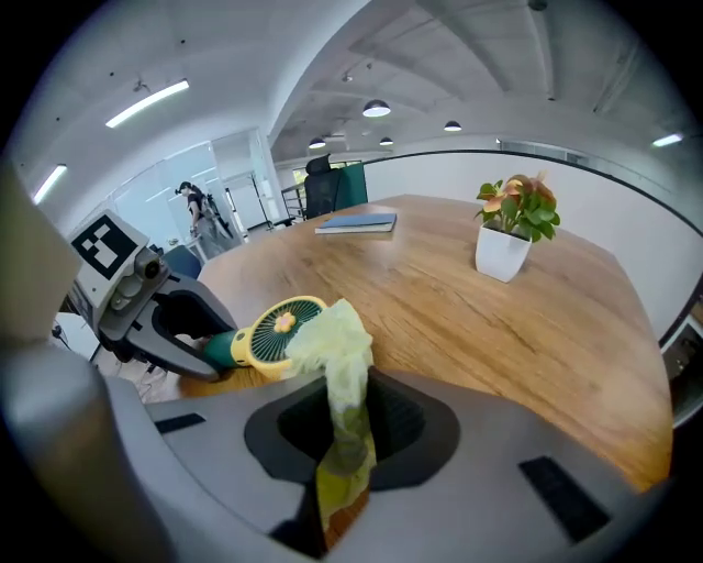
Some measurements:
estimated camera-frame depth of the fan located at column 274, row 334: 13 cm
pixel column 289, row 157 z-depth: 396 cm
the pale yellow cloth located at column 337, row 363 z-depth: 9 cm
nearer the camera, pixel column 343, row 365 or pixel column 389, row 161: pixel column 343, row 365
